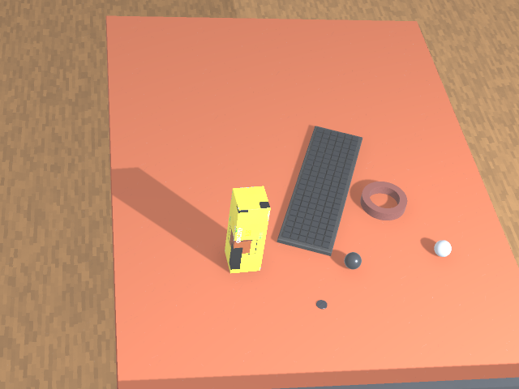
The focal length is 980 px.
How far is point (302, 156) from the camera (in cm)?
251.2
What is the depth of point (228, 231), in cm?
219.1
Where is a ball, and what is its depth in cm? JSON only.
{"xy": [353, 260], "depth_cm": 222.6}
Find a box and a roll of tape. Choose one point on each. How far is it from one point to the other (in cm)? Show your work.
Box: at (246, 228), depth ≈ 210.9 cm
Roll of tape: at (381, 211), depth ≈ 236.7 cm
Difference in the image plane ≈ 32.4 cm
Depth difference = 236.7 - 210.9 = 25.8 cm
Total distance = sqrt(difference in the image plane^2 + depth difference^2) = sqrt(32.4^2 + 25.8^2) = 41.4 cm
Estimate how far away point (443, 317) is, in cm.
218.1
